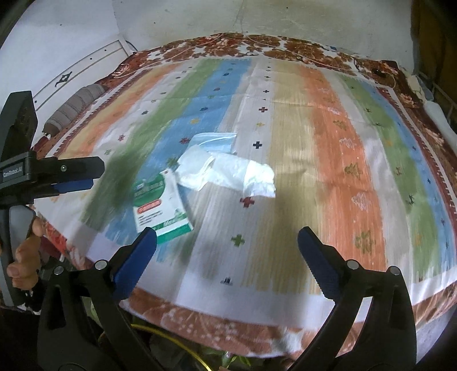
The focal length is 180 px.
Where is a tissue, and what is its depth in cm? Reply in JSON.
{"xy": [228, 175], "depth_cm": 25.3}
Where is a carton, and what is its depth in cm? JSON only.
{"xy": [160, 204], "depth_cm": 21.8}
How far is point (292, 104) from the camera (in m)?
0.385
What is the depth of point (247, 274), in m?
0.180
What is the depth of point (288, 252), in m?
0.190
